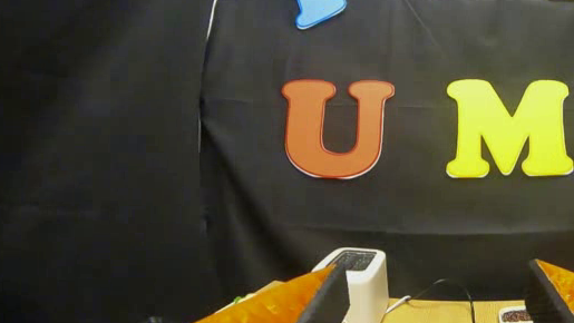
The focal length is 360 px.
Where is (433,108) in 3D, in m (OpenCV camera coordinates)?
(0.362, -0.150, 0.825)

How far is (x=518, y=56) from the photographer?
2.409ft

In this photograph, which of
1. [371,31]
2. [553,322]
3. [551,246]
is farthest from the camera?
[371,31]

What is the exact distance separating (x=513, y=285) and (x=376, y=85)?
2.253ft

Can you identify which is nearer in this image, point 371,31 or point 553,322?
point 553,322

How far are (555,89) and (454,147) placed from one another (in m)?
0.332

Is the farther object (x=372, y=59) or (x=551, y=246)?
(x=372, y=59)

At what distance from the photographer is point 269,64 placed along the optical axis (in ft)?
3.205

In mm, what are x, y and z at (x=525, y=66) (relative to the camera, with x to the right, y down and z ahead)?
(599, -278, 730)

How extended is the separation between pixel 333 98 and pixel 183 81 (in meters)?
0.420

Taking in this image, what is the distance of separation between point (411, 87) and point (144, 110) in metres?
0.693

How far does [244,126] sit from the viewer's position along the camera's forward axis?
0.979 metres

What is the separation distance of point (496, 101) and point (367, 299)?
62.4 cm

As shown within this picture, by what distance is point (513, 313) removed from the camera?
1.913ft

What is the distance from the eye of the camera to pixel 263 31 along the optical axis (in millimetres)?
986

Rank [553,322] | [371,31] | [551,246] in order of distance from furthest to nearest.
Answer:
[371,31] > [551,246] > [553,322]

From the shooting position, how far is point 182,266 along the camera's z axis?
90.1 centimetres

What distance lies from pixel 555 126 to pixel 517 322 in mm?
567

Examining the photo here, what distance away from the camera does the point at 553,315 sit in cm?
8.5

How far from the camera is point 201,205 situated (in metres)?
0.972

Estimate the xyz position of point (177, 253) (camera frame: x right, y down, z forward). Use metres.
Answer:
(-0.312, 0.271, 0.898)

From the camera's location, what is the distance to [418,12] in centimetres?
83.2

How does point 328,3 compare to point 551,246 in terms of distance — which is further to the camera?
point 328,3
